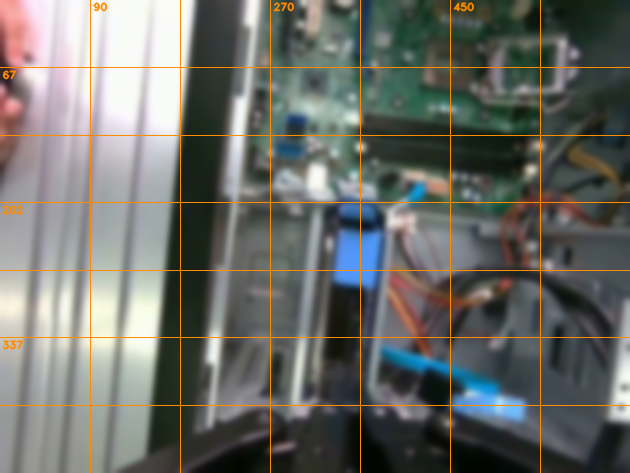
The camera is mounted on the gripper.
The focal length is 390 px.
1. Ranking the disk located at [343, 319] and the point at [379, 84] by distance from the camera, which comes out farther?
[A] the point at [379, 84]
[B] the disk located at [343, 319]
A
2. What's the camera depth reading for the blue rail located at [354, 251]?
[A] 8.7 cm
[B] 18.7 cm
B
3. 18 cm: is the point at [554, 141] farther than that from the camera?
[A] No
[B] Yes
B
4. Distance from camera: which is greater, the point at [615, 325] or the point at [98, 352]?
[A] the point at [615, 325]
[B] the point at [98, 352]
B
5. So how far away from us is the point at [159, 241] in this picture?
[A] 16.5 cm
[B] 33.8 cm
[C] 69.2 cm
B
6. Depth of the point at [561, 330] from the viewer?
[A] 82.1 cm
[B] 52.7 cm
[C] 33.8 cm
C
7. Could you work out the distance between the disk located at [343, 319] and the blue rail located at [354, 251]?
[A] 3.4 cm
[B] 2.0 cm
A
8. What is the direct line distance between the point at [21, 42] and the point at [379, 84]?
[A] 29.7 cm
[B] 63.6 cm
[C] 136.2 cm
A
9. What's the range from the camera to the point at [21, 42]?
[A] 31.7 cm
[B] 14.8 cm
A
